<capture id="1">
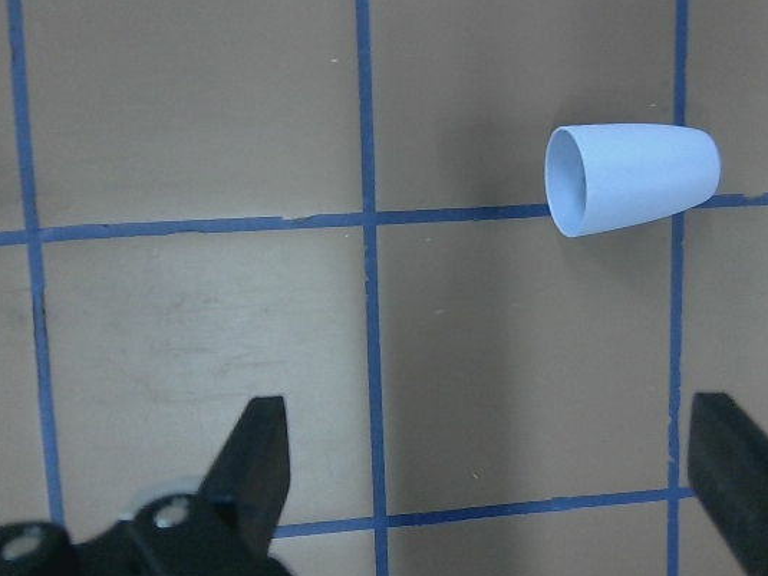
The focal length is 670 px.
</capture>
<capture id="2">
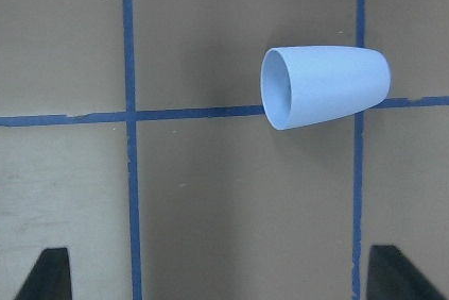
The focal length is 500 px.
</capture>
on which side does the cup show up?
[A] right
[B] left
[A]

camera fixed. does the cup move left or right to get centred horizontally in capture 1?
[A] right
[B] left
[B]

